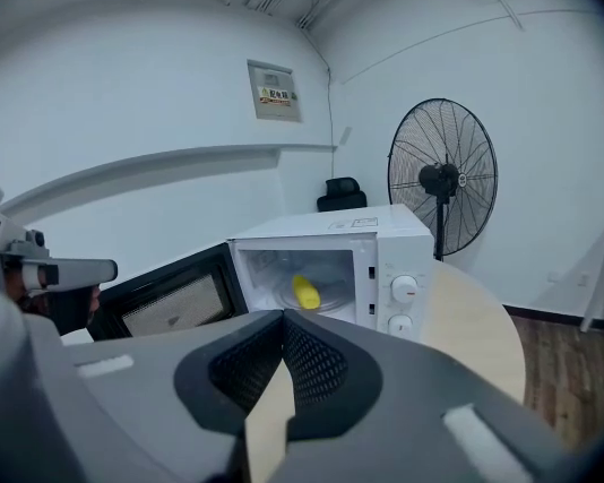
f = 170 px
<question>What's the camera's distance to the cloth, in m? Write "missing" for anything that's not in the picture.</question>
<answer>missing</answer>
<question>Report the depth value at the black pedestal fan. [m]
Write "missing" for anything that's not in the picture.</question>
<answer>0.705 m.</answer>
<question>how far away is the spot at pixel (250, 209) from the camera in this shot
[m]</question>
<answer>1.237 m.</answer>
